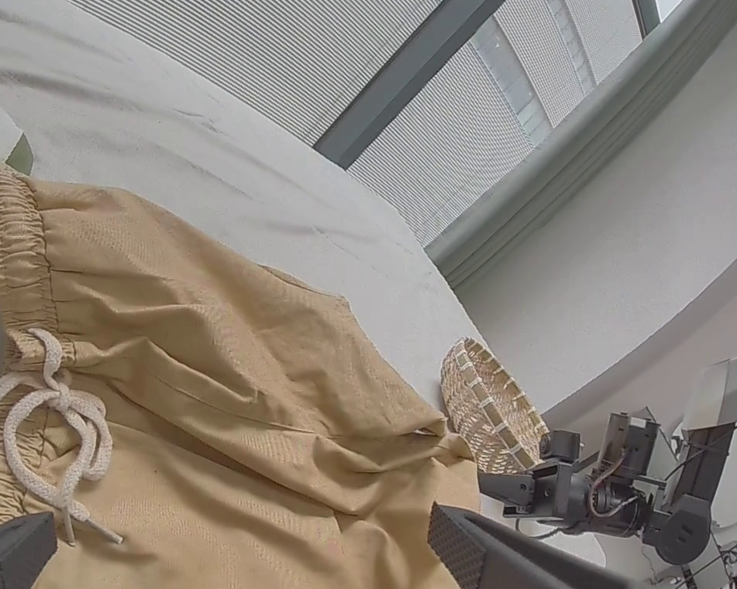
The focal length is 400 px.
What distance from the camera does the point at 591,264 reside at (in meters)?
1.881

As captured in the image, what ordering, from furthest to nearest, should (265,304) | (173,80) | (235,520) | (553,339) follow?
(553,339), (173,80), (265,304), (235,520)

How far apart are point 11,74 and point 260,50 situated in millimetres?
967

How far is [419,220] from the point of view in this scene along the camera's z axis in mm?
1823

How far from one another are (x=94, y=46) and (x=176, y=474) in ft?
2.478

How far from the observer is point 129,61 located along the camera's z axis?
61.4 centimetres

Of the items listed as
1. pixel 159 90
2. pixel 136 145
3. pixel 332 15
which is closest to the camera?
pixel 136 145

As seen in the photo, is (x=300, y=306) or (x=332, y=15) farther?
(x=332, y=15)

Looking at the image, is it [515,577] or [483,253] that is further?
[483,253]

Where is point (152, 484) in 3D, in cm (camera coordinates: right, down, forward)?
(-11.3, 10.7, 18.3)

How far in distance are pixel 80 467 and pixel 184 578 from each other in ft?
0.278

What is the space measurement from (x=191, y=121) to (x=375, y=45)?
0.960 m

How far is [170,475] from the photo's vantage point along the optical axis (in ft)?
0.639

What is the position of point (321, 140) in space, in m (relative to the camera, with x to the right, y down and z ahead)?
(-0.156, -0.581, 1.470)

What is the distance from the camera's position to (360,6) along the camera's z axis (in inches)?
46.21

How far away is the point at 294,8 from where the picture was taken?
1.078 m

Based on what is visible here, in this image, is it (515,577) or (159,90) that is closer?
(515,577)

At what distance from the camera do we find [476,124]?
5.178ft

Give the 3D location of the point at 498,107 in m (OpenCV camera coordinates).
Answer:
(0.546, -0.728, 1.562)

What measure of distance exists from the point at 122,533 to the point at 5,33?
25.30 inches

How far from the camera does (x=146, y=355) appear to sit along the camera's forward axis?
18.8 centimetres

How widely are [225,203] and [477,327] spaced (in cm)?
176.9

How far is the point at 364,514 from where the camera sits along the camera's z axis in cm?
30.2
